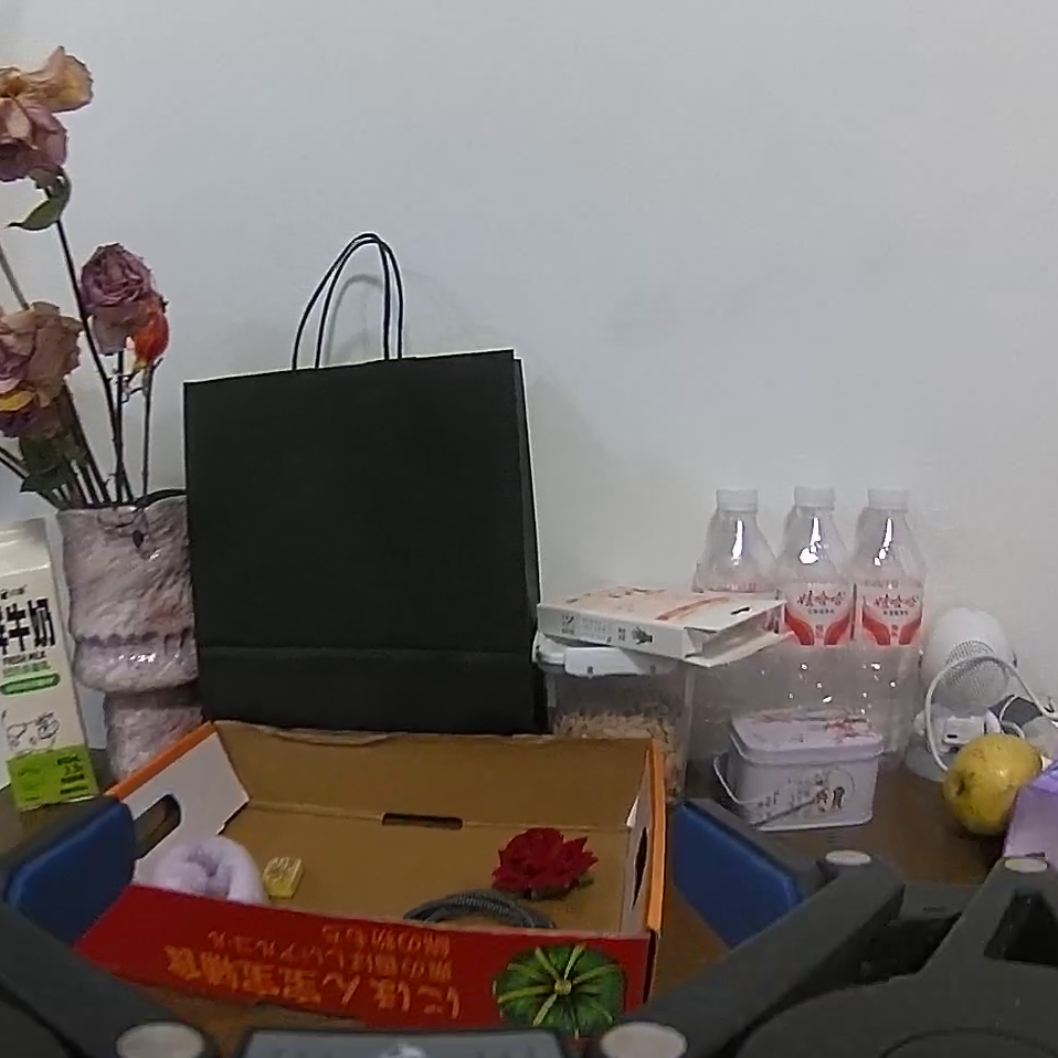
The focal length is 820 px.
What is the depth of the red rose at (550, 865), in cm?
50.7
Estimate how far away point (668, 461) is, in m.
0.620
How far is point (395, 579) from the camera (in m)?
0.572
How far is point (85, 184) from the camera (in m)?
0.680
